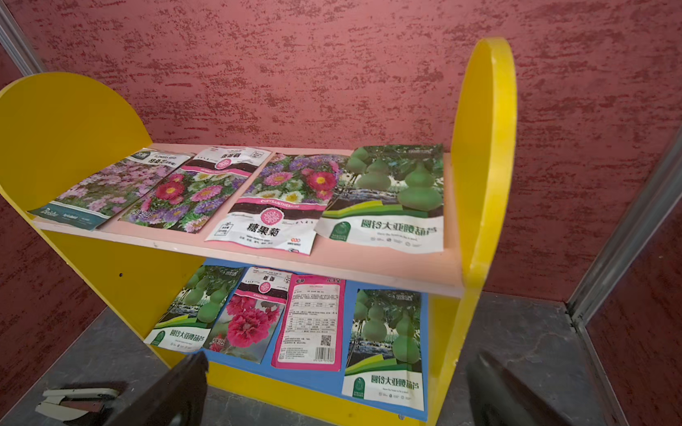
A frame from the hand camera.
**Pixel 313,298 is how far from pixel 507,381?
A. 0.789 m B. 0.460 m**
B. 0.460 m

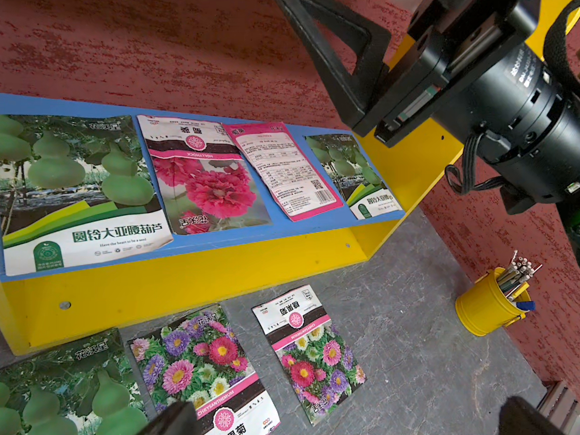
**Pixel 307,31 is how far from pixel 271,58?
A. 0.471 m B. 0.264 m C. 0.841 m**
A. 0.471 m

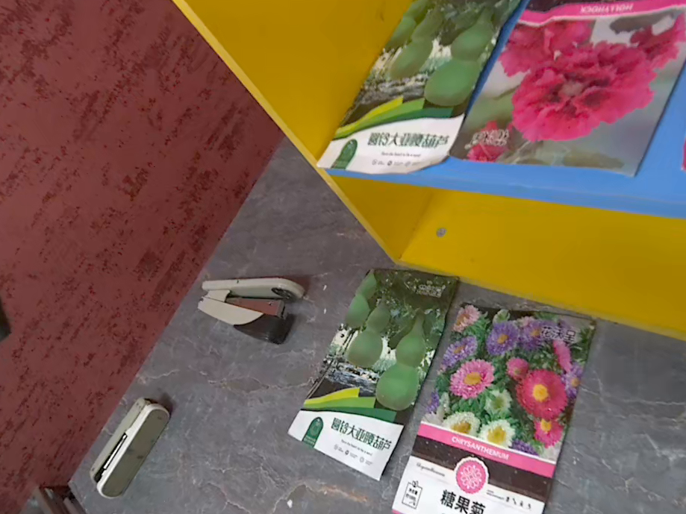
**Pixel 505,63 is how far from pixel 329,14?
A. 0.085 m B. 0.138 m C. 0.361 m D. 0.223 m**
B. 0.138 m

